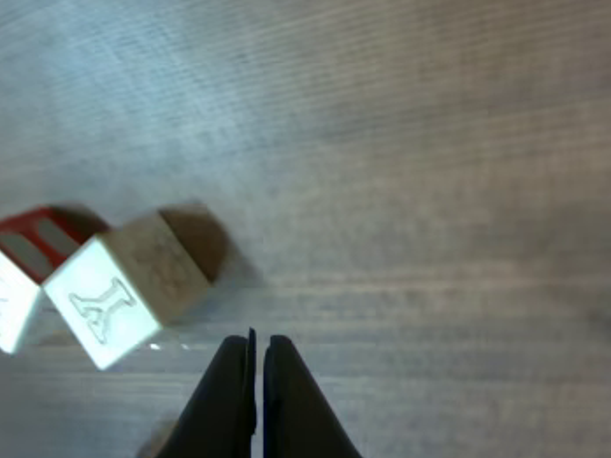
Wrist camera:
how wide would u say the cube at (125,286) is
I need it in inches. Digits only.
1.5
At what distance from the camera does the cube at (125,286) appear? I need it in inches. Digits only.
6.0
